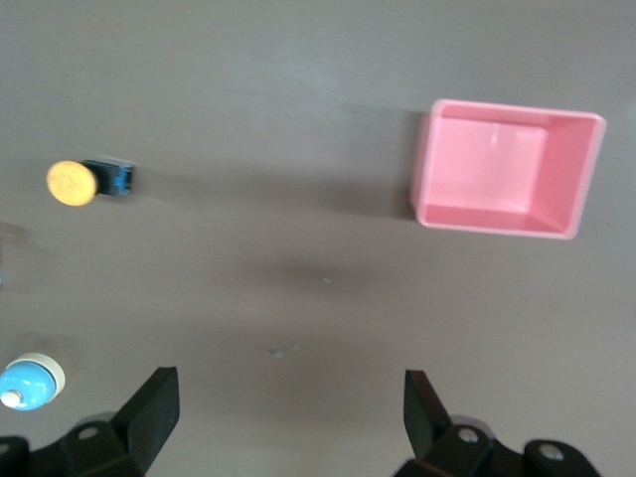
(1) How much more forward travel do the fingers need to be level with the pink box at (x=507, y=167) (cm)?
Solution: approximately 25.0 cm
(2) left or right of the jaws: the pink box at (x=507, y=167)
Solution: right
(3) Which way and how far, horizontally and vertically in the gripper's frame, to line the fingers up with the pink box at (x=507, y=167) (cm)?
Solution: right by 20.9 cm / up by 10.8 cm
